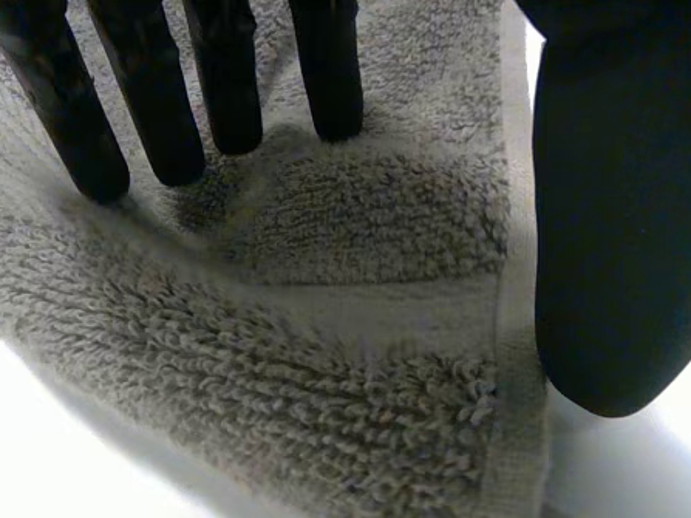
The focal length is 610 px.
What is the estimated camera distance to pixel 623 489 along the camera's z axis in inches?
5.08

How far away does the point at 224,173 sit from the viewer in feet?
0.548

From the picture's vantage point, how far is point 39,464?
154 mm

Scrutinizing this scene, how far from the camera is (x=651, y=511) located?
4.98 inches
